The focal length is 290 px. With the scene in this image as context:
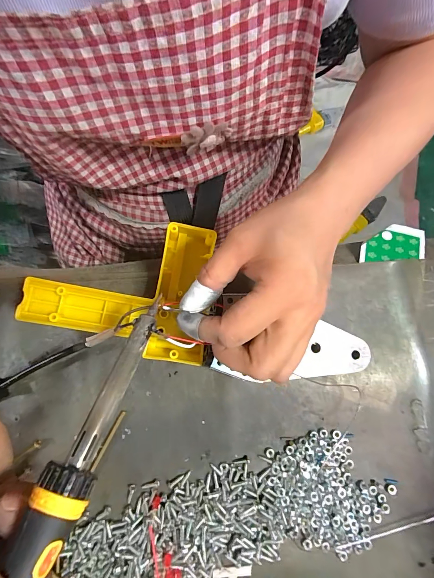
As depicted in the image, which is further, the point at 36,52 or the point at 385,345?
the point at 385,345

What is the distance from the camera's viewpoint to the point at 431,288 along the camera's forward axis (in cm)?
27.4

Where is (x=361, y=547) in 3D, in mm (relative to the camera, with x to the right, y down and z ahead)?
(117, 211, 236)

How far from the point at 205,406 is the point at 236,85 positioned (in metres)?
0.241

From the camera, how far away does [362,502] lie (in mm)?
242

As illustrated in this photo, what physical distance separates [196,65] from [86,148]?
0.108m

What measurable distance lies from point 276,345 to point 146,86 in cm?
17.2

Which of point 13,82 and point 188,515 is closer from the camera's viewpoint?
point 13,82

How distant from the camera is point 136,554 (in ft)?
0.733

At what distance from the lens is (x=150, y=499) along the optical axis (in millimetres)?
236

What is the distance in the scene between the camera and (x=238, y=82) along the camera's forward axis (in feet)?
0.587

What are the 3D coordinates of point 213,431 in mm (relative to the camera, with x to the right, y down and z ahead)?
(-3, 123, 249)

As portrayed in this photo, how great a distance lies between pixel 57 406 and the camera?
247 mm

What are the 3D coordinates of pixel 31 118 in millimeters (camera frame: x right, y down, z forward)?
(-115, -106, 180)

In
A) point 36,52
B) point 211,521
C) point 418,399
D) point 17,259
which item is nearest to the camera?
point 36,52

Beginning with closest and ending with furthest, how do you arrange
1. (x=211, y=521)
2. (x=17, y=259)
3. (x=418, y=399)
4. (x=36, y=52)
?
(x=36, y=52)
(x=211, y=521)
(x=418, y=399)
(x=17, y=259)

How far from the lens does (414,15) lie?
7.56 inches

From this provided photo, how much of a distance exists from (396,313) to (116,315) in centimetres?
25.0

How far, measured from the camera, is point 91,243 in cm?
38.3

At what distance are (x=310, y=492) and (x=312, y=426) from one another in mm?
50

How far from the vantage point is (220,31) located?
15.5 centimetres

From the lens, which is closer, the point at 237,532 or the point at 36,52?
the point at 36,52

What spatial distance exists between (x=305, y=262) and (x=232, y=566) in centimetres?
25.0
